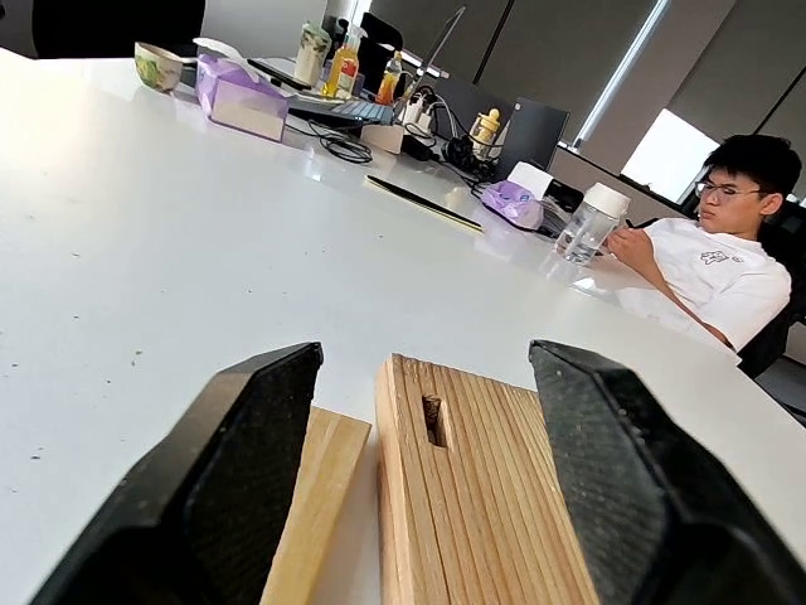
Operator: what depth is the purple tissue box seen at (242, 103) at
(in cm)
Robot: About 51.4 cm.
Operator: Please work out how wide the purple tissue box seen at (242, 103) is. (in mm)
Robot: I'd put it at 70 mm.
